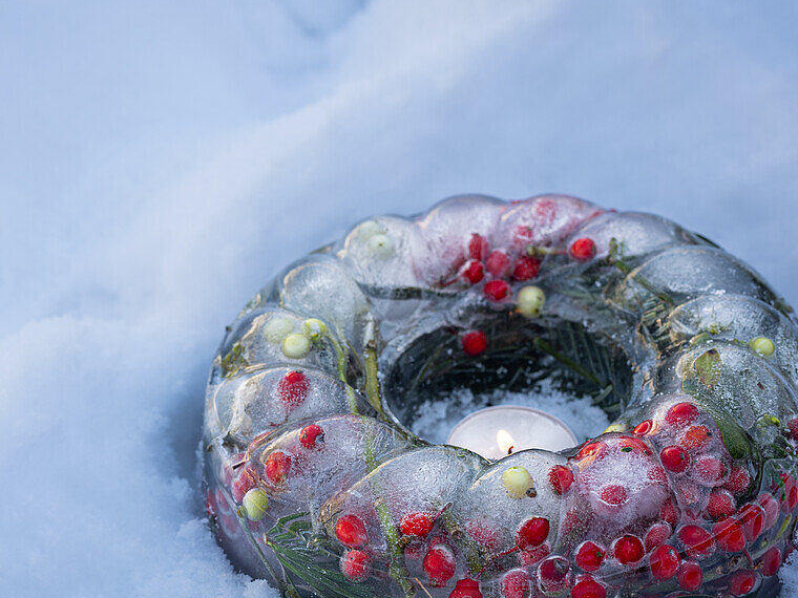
(1) Length of the lit tealight candle at (510, 431), in cm? Reply in plain English.
Solution: The overall length of the lit tealight candle at (510, 431) works out to 3.9 centimeters.
(2) How far does the lit tealight candle at (510, 431) lie from the point of view of this shot, in cm? Reply in plain English.
Solution: By my estimate, the lit tealight candle at (510, 431) is 45.4 centimeters from the camera.
